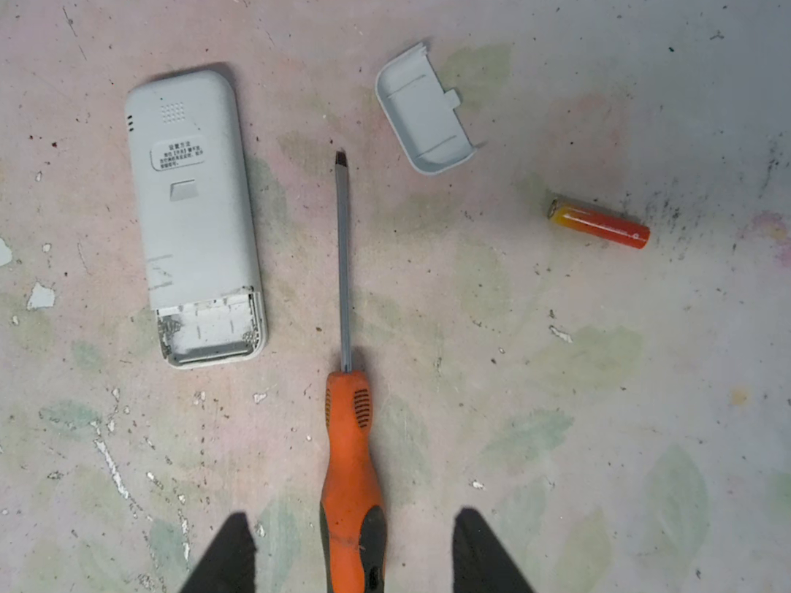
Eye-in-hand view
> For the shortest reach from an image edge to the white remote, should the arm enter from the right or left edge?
Left
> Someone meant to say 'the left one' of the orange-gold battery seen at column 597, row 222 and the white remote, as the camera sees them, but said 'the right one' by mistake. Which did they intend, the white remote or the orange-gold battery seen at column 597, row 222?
The white remote
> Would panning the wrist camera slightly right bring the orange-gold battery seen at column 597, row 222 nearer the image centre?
Yes
